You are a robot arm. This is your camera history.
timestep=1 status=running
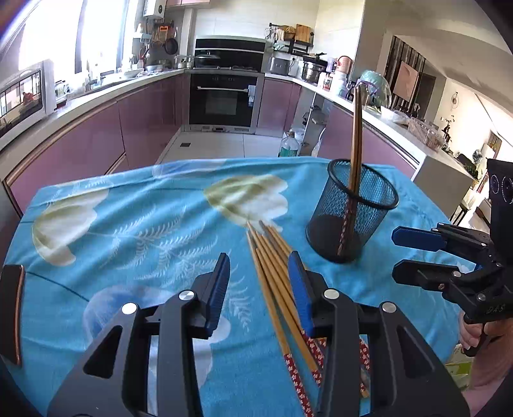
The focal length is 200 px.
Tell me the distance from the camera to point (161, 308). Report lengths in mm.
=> 70 mm.
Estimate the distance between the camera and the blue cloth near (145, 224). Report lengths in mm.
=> 216 mm.
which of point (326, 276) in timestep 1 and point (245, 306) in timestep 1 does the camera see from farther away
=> Point (326, 276) in timestep 1.
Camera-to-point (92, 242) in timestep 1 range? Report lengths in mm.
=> 178 mm.
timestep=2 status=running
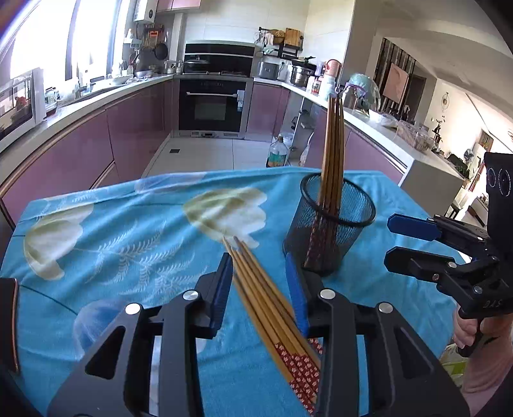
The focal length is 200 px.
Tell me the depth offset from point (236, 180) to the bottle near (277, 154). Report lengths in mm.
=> 1397 mm.
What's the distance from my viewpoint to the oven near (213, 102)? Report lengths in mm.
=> 1994 mm.
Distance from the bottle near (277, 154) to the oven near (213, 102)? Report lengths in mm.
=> 1020 mm.
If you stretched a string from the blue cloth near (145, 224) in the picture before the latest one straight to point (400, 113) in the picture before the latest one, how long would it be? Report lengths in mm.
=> 1168 mm.
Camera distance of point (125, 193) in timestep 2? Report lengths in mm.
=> 270 mm.
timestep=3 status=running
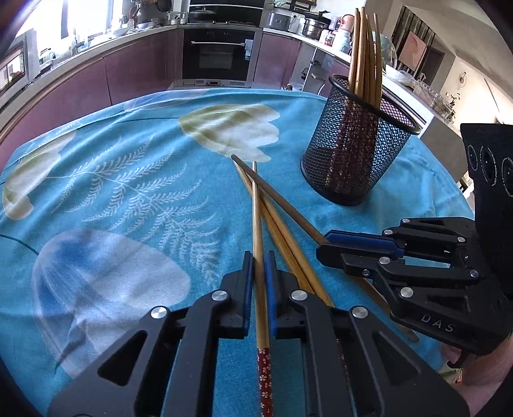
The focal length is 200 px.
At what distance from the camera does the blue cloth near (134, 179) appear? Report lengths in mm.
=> 148 mm.
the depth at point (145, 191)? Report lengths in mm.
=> 145 mm.
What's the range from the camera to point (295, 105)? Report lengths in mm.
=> 278 mm.
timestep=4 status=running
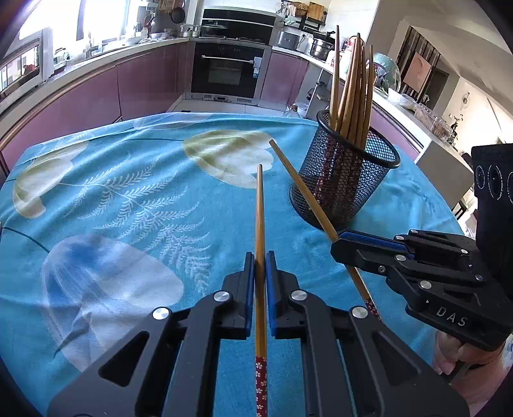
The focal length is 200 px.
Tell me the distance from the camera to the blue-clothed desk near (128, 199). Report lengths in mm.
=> 168 mm.
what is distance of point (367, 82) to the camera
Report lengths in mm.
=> 161 mm.
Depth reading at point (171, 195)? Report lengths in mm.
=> 185 mm.
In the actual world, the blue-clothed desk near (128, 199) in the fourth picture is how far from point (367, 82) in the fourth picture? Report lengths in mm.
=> 282 mm.
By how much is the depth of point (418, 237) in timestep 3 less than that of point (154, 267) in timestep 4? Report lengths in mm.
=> 32 mm.
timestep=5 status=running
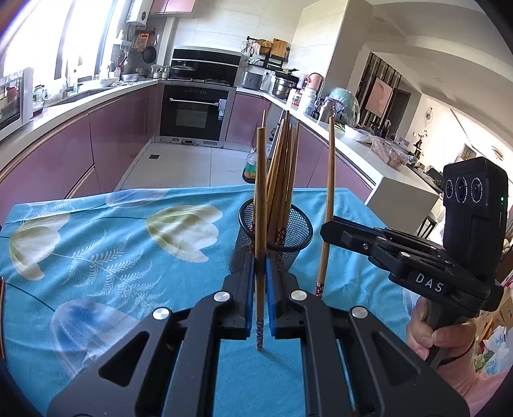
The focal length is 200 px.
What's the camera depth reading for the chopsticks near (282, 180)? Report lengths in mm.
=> 250 mm.
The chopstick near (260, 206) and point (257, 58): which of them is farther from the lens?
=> Point (257, 58).
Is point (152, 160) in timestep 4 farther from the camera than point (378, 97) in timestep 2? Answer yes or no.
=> No.
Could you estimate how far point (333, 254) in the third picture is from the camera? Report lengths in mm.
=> 123 mm.
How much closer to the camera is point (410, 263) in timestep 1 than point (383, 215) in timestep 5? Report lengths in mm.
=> 600 mm.
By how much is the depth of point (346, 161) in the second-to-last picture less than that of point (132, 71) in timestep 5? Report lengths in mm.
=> 1518 mm.
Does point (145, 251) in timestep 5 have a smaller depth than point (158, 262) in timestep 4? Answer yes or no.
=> No.
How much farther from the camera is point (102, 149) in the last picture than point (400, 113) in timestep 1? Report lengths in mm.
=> 133 mm.
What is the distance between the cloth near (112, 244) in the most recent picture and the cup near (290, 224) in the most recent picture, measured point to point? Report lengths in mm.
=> 264 mm.
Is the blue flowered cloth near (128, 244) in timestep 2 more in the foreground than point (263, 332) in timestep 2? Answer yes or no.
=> No.
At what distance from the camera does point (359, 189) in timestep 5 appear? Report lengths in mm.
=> 695 mm.
